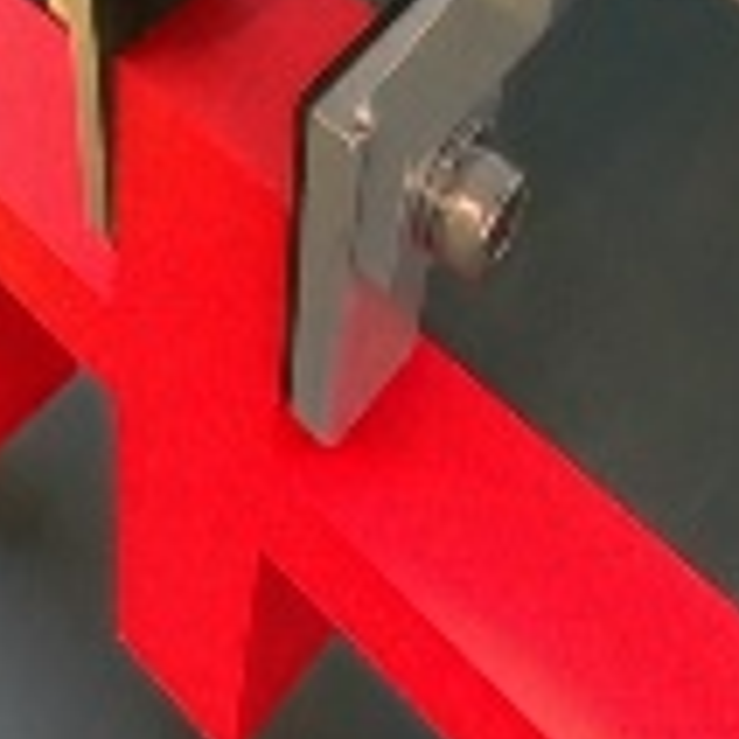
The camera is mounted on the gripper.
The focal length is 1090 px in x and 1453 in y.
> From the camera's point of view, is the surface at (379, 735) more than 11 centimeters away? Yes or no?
Yes
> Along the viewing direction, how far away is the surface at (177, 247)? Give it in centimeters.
Around 14.6 centimeters
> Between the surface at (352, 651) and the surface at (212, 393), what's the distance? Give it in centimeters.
Around 10.7 centimeters
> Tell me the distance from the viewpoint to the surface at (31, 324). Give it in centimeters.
Around 22.2 centimeters
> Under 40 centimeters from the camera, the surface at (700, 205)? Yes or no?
Yes
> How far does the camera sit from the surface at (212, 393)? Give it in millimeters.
Around 154 millimeters
